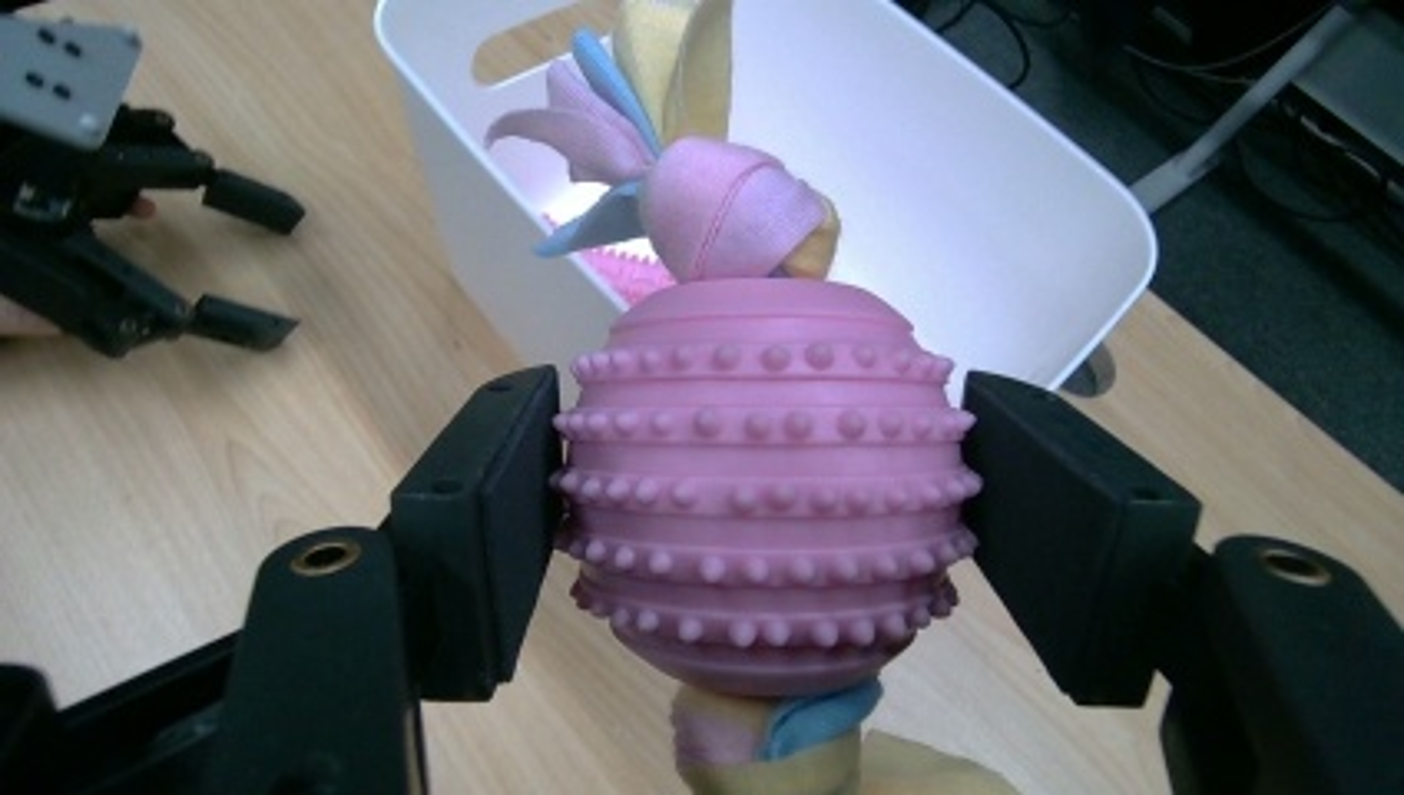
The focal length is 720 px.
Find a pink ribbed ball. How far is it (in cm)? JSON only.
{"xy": [766, 481], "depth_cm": 7.6}
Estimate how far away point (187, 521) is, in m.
0.301
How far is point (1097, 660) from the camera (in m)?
0.072
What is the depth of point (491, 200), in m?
0.238
